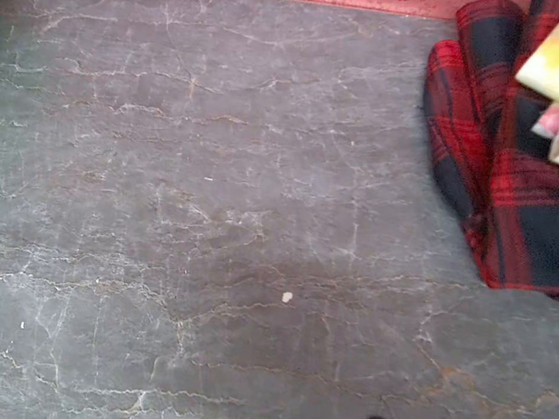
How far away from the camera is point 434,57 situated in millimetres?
363

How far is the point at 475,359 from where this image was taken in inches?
10.40

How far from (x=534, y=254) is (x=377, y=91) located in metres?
0.16

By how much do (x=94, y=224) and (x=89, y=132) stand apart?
0.271 feet

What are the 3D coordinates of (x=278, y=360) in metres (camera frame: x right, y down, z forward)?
(-0.003, 0.083, 0.242)

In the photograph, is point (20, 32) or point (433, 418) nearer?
point (433, 418)

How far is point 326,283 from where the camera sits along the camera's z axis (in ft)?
0.89

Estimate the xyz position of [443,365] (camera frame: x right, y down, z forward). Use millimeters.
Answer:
(87, 83, 259)

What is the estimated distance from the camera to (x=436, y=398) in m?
0.25

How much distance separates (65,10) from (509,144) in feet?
1.28

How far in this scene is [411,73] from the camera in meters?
0.38

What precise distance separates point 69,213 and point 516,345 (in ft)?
0.95

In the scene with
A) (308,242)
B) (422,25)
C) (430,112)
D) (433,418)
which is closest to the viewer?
(433,418)

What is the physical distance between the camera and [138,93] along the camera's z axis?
0.33 m

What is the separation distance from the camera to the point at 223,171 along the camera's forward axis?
301 millimetres

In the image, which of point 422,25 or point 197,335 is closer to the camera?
point 197,335

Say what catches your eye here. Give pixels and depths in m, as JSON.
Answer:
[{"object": "tabletop", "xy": [161, 210], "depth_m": 0.277}]

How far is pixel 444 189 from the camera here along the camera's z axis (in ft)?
1.02
